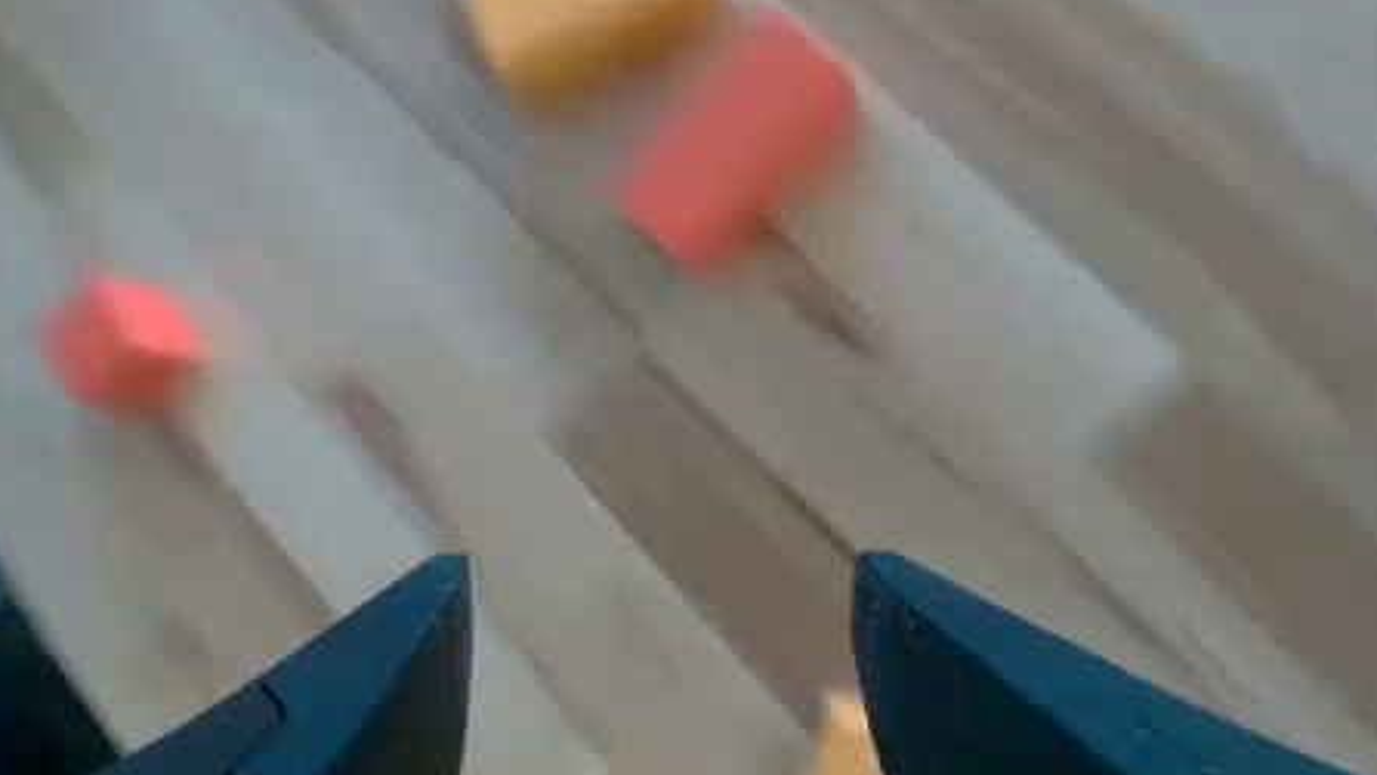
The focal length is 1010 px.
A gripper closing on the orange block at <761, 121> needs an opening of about 0.037m.
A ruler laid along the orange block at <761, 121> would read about 0.059m.
